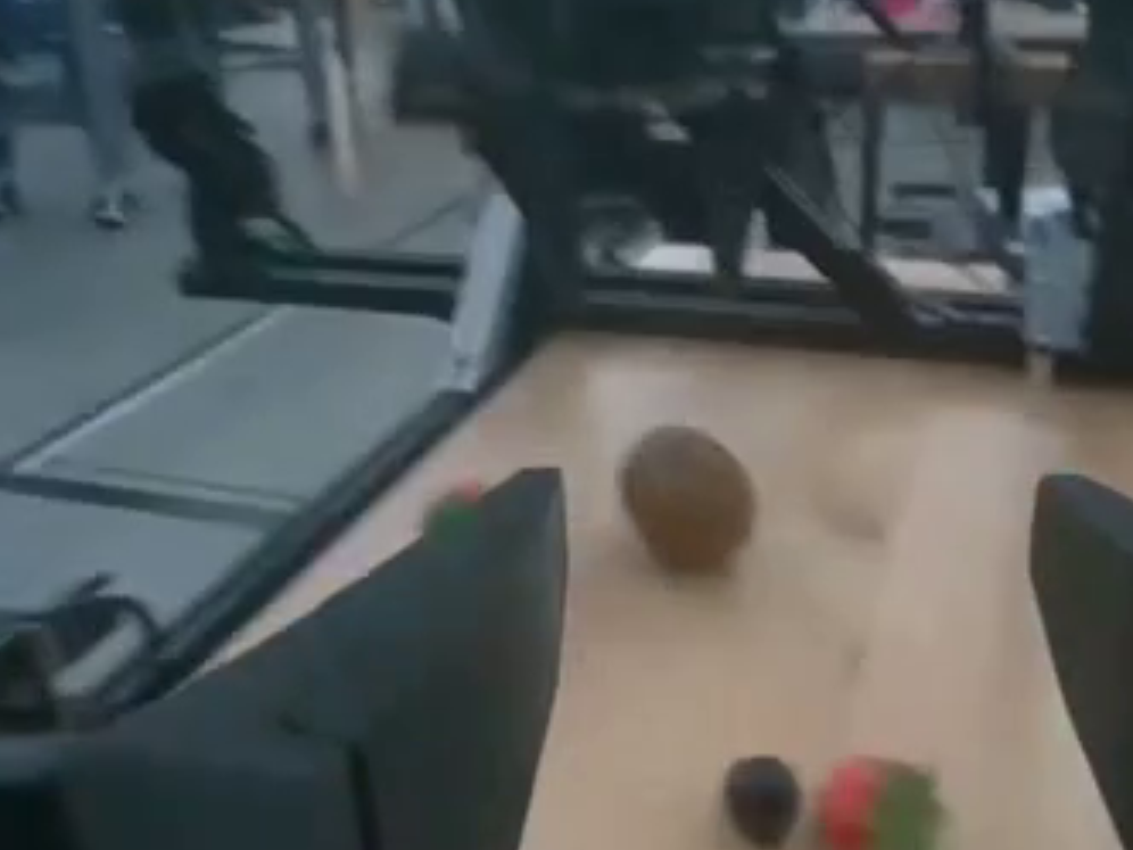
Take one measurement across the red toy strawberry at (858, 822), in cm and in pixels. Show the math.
Actual size: about 3.4 cm
Opposite edges: (815, 813), (936, 839)
Size in the image = sqrt((936 - 815)^2 + (839 - 813)^2) = 124 px
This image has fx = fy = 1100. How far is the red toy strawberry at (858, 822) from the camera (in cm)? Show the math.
Distance from the camera = focal length * actual size / size in the image = 1100 * 3.4 / 124 = 30.2 cm
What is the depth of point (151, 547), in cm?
197.0
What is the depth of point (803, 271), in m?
0.737
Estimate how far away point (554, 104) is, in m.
0.407
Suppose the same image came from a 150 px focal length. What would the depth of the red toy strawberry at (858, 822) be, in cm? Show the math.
Distance from the camera = focal length * actual size / size in the image = 150 * 3.4 / 124 = 4.1 cm
